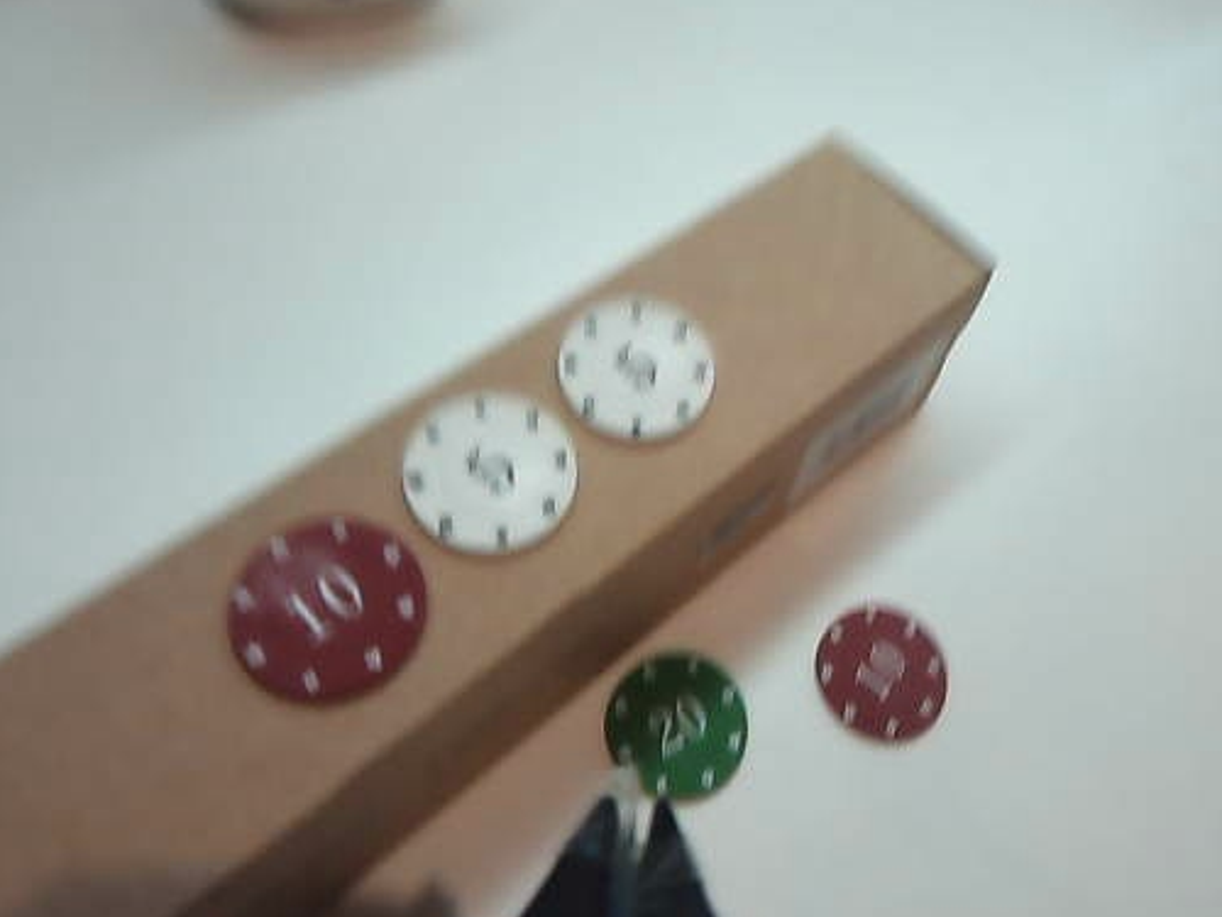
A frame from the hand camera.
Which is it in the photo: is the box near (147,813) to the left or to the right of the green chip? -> left
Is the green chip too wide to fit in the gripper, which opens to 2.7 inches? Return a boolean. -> false
